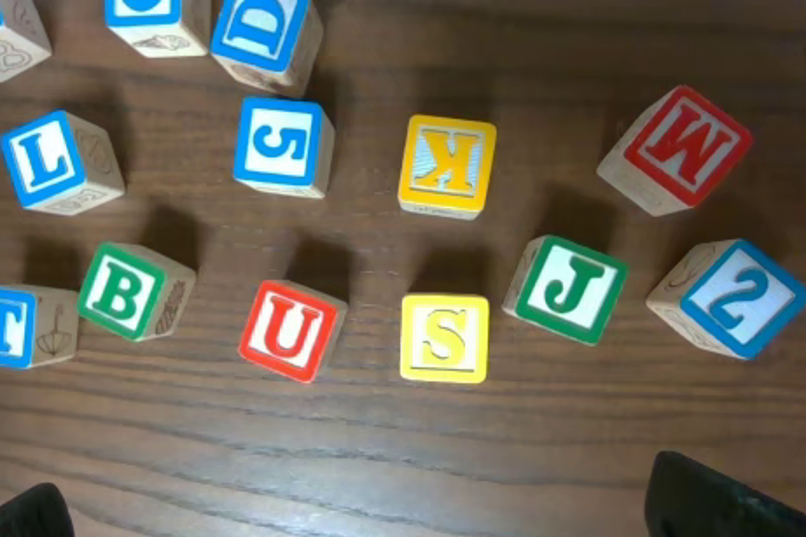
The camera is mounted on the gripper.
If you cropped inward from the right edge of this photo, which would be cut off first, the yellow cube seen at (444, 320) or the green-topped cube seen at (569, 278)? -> The green-topped cube.
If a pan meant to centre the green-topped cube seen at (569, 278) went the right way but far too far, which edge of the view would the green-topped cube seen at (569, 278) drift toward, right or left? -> Left.
